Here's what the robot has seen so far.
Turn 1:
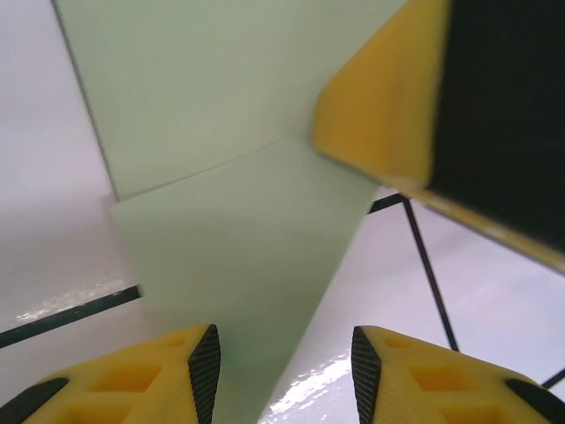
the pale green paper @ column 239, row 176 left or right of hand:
Left.
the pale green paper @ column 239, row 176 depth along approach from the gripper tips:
1.8 inches.
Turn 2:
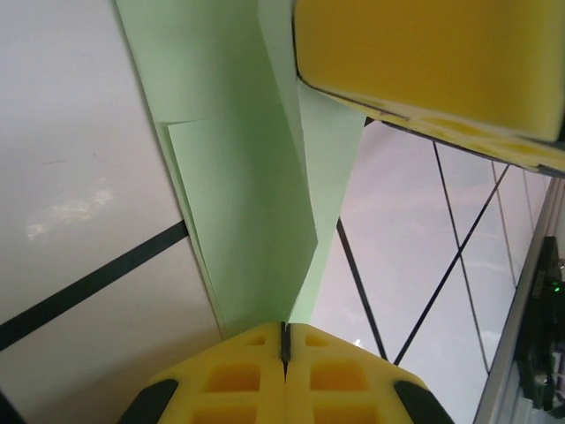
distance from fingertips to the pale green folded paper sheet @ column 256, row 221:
1.3 inches.
